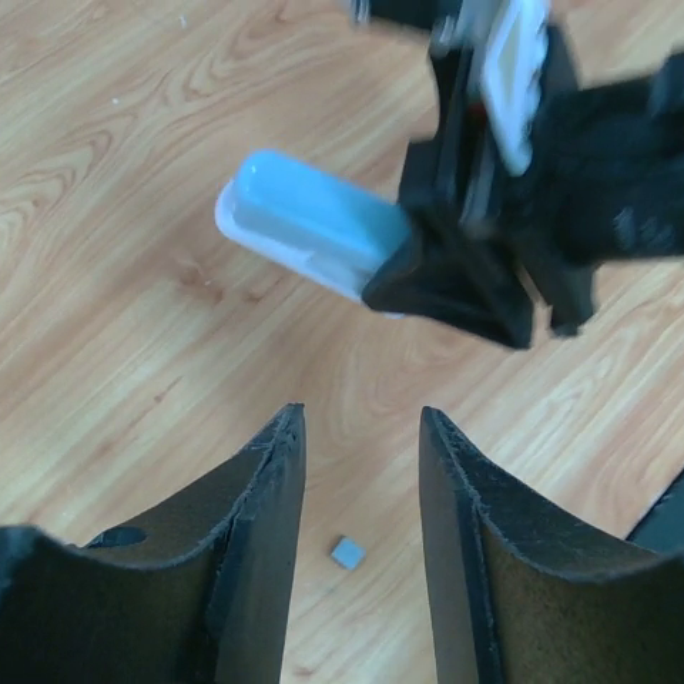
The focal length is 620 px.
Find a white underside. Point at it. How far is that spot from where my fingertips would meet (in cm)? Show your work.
Where the fingertips would meet: pixel (359, 420), depth ≈ 14.9 cm
White underside: pixel (299, 230), depth ≈ 25.0 cm
Ahead = object depth - fingertip depth = 25.0 - 14.9 = 10.1 cm
Right of the fingertips ≈ -2.5 cm
Down from the fingertips ≈ -6.5 cm
Straight-line distance = √(ahead² + right² + down²) = √(10.1² + (-2.5)² + (-6.5)²) = 12.3 cm
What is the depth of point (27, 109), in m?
0.346
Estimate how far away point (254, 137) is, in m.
0.365
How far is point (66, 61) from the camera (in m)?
0.352
